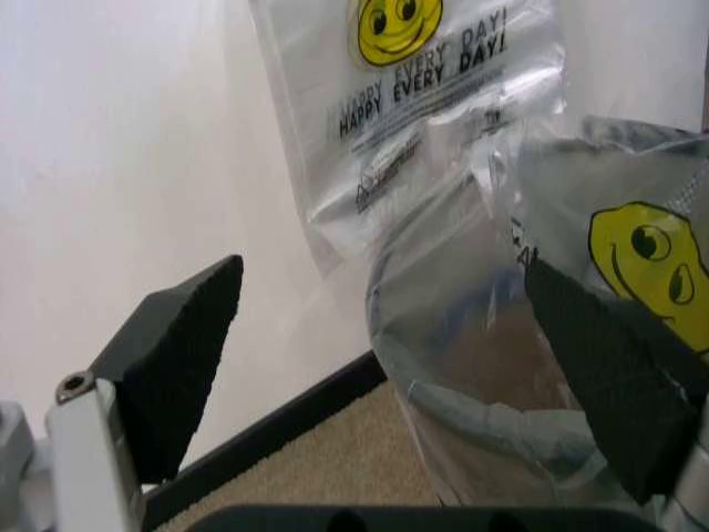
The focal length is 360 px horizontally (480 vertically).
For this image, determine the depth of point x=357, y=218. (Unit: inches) About 16.4 in from the camera.
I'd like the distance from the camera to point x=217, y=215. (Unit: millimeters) Point x=217, y=215 sits about 432 mm away.
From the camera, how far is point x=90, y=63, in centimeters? It's about 35.6 cm away.
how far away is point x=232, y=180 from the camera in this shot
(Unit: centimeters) The camera is 42.5 cm from point x=232, y=180.
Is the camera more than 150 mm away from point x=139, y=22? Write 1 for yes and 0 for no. 1
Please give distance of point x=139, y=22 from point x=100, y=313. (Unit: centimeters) It's about 25.2 cm.
